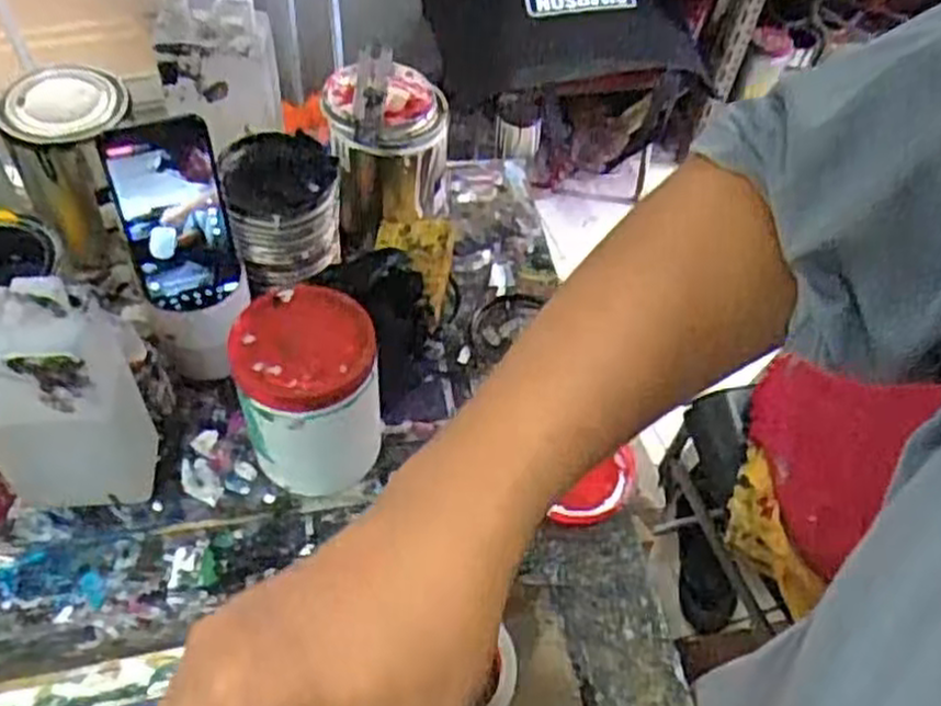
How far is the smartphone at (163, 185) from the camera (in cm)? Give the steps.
Edge pixels: (149, 122), (197, 310)
Actual size parallel to the image plane ≈ 14.8 cm
Size in the image = √((197 − 149)² + (310 − 122)²) = 194 px
Focal length ≈ 840 px
Depth = focal length × actual size ÷ size in the image = 840 × 14.8 ÷ 194 = 64.1 cm
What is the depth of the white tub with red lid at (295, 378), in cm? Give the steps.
Edge pixels: (307, 283), (307, 497)
Actual size parallel to the image plane ≈ 16.4 cm
Size in the image = 497 − 283 = 214 px
Depth = focal length × actual size ÷ size in the image = 840 × 16.4 ÷ 214 = 64.4 cm
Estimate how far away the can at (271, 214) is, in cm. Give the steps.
Edge pixels: (266, 131), (266, 291)
Actual size parallel to the image plane ≈ 13.9 cm
Size in the image = 291 − 131 = 160 px
Depth = focal length × actual size ÷ size in the image = 840 × 13.9 ÷ 160 = 73.0 cm
